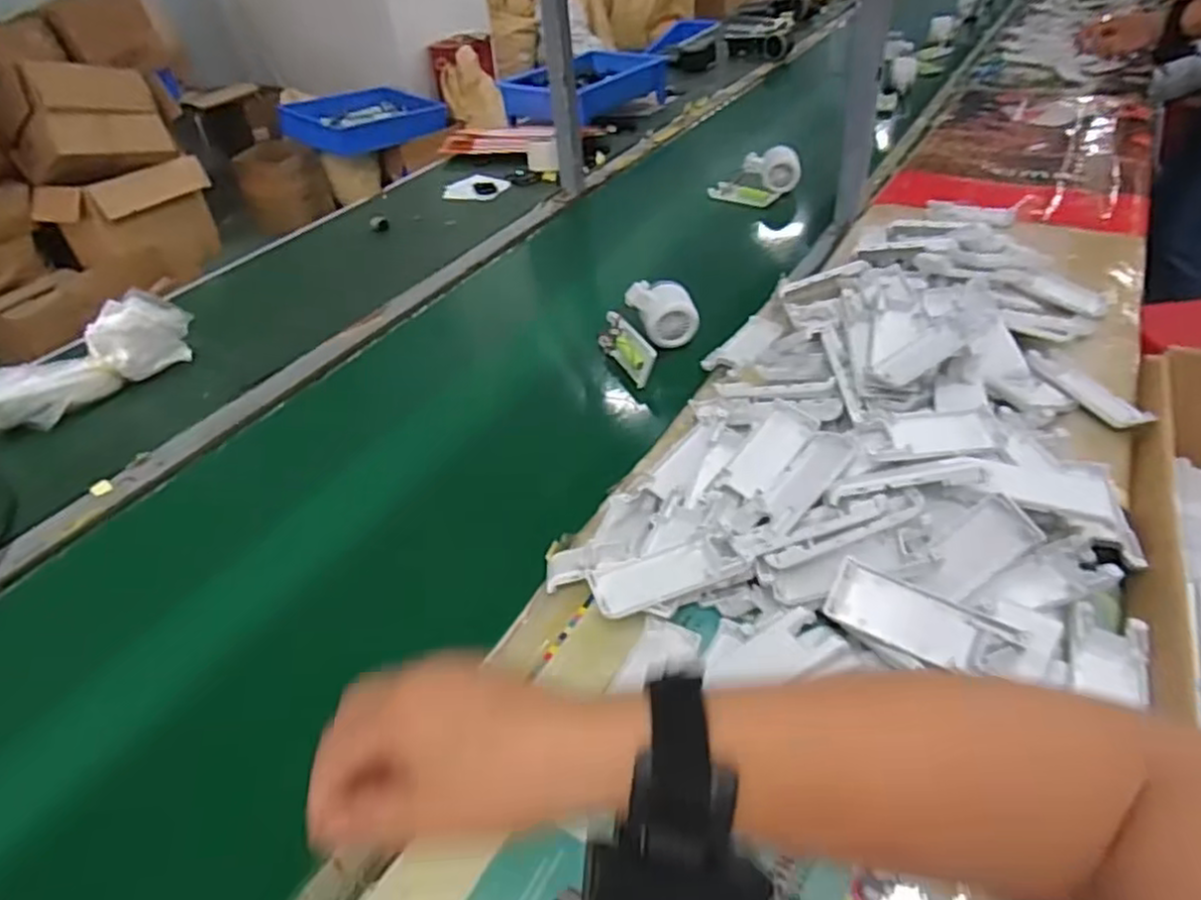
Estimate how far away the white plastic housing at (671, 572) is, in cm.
46.6
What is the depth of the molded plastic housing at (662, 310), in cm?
76.0
